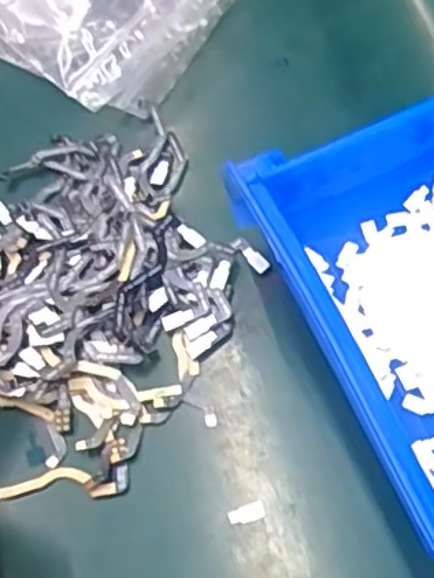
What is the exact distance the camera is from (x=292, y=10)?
1.089 feet

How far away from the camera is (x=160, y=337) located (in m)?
0.268

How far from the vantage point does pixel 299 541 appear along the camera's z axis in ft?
0.761

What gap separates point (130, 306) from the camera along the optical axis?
26.8 cm

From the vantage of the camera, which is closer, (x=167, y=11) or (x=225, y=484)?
(x=225, y=484)

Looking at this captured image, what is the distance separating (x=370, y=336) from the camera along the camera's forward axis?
0.827 feet

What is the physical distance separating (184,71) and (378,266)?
12.3 cm

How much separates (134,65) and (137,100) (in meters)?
0.014

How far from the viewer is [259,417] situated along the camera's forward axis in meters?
0.251

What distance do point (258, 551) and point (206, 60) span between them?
0.657 ft

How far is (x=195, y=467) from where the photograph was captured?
0.247 metres

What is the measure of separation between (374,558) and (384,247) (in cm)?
10.4

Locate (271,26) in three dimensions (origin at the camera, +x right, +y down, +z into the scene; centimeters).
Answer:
(2.4, -11.1, 32.9)

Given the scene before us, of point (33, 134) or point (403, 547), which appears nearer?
point (403, 547)

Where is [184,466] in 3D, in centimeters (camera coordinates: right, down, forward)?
(-1.0, 5.7, 24.8)

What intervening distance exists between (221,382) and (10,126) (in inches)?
5.63

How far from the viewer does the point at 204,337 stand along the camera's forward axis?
0.265m

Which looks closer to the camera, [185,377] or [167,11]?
[185,377]

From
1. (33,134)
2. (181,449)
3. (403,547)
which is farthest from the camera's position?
(33,134)

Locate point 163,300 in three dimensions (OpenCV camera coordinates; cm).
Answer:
(-1.8, 0.4, 27.1)

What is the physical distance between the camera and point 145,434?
0.254 meters

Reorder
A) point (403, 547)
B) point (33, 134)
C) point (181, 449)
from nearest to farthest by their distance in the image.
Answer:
point (403, 547) → point (181, 449) → point (33, 134)

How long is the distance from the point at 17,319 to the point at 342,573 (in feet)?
0.448
